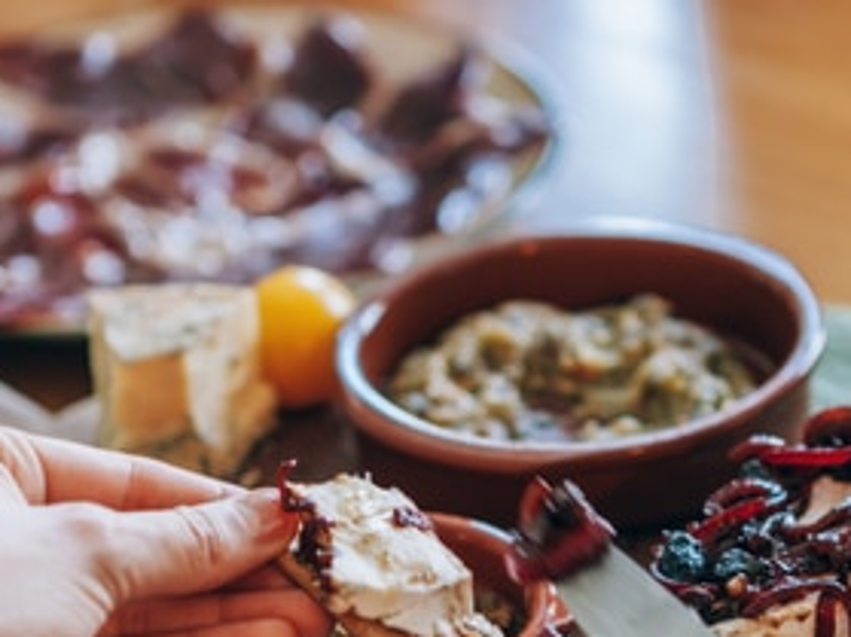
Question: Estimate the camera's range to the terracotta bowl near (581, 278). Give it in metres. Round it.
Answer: 1.16 metres

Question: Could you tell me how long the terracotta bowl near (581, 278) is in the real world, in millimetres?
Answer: 153 millimetres

